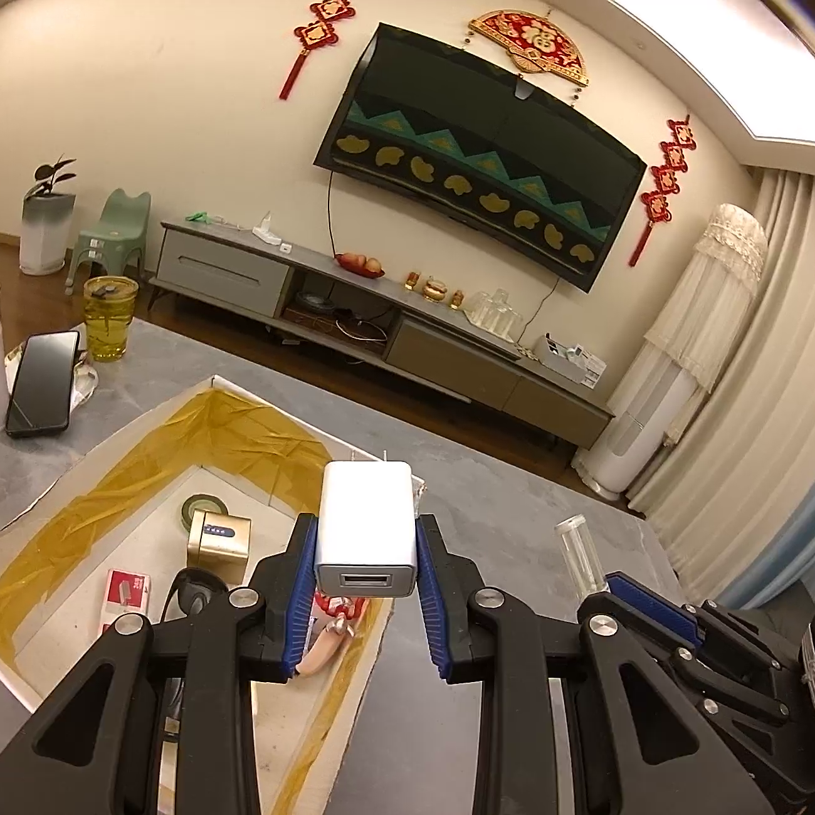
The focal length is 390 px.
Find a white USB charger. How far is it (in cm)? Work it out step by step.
Pixel: (367, 530)
Edges: (316, 529), (415, 529)
Size in pixels = 415 - 316 = 99 px
Real size: about 2.9 cm
Distance = focal length * real size / size in pixels = 390 * 2.9 / 99 = 11.4 cm
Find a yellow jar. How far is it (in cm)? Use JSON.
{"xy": [108, 317], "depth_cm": 44.6}
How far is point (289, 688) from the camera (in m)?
0.250
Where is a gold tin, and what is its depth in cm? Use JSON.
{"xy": [217, 540], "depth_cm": 28.9}
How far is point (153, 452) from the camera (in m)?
0.300
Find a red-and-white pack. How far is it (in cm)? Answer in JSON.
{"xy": [127, 593], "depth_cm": 24.2}
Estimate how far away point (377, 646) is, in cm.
18.7
